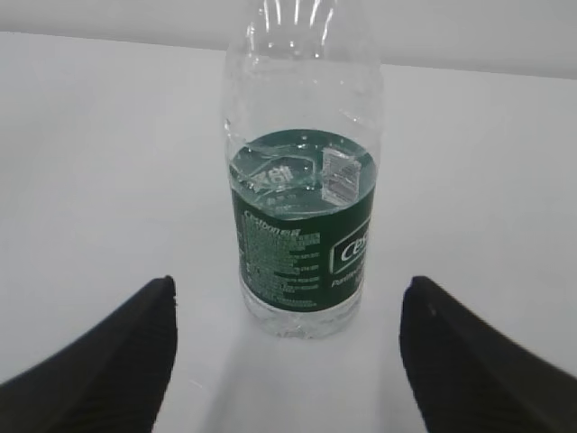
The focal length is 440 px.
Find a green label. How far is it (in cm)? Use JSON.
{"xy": [301, 265], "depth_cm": 16.7}
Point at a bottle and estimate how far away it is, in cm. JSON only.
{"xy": [303, 85], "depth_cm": 40.4}
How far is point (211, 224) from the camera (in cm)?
26.7
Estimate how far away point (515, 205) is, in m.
0.276
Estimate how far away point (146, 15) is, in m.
0.480
